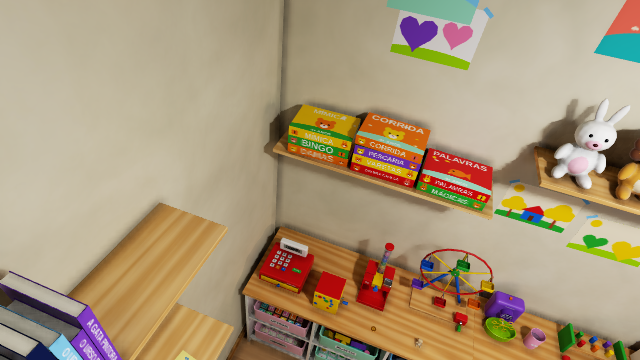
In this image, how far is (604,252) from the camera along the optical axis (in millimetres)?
1650

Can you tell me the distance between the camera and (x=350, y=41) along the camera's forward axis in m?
1.451

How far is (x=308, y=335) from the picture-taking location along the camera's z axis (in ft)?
6.911

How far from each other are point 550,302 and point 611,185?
0.914 m

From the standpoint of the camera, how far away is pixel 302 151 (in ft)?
5.218

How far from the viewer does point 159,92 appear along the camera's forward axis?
0.912 meters

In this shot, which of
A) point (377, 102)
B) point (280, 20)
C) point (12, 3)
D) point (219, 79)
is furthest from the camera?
point (377, 102)

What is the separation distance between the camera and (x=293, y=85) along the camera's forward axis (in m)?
1.664

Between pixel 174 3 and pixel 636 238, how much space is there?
6.355 feet

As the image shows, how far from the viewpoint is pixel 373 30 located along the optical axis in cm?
139.6

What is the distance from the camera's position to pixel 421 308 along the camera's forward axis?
6.462 ft

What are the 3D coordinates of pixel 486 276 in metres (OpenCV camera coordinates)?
(0.903, 0.524, 1.992)

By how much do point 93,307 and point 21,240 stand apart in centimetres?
22.2

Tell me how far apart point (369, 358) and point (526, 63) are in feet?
5.247

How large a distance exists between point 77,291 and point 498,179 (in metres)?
1.560

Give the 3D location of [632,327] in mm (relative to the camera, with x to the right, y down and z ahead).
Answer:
(1587, 749, 1865)

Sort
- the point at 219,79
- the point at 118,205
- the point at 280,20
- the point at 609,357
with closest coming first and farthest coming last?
the point at 118,205, the point at 219,79, the point at 280,20, the point at 609,357

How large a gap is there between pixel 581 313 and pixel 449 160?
120.1cm

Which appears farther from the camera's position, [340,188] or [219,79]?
[340,188]

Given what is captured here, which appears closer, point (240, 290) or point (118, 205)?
point (118, 205)

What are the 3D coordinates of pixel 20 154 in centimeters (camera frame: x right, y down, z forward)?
(-51.0, -4.3, 62.5)

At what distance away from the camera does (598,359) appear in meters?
1.882

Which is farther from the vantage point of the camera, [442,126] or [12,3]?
[442,126]
